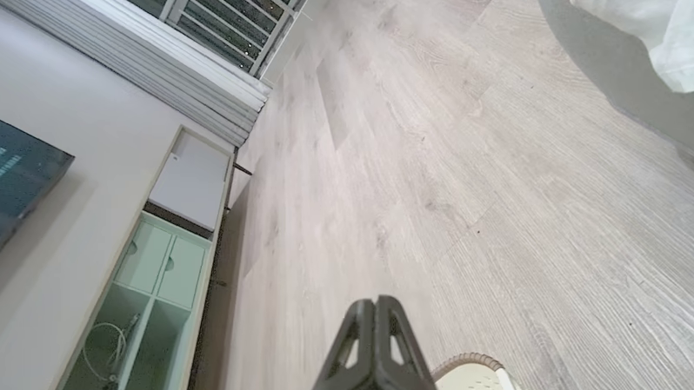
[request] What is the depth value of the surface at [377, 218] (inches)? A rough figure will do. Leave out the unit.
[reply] 46
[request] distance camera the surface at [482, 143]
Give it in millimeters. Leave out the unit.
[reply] 930
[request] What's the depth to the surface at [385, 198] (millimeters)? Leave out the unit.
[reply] 1185
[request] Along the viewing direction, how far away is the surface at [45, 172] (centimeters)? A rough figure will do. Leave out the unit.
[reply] 216
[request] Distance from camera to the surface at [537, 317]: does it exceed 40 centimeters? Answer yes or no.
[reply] yes
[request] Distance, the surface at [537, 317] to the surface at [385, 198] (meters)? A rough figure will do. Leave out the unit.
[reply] 0.63
